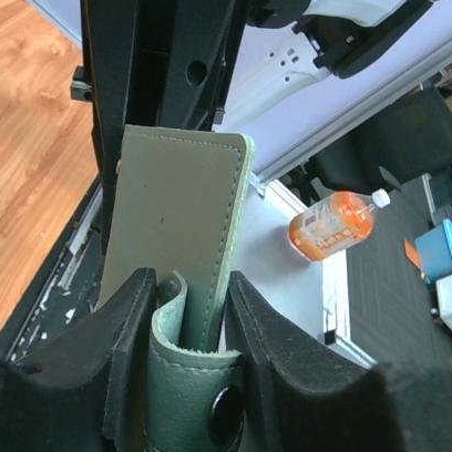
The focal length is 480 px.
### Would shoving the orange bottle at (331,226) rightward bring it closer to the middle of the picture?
no

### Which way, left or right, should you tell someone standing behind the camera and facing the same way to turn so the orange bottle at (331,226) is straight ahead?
right

